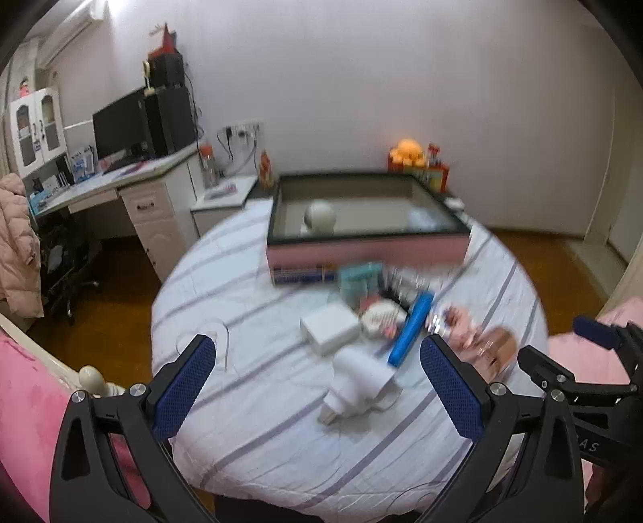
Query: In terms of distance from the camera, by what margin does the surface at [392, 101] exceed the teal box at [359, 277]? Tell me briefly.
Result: By about 88.1 cm.
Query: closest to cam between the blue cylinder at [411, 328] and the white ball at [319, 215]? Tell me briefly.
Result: Should be the blue cylinder.
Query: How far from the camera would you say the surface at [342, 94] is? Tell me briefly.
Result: Roughly 112.9 cm.
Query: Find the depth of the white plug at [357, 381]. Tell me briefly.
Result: Its depth is about 16.7 cm.
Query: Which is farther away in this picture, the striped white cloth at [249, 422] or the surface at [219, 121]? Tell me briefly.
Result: I think the surface at [219, 121].
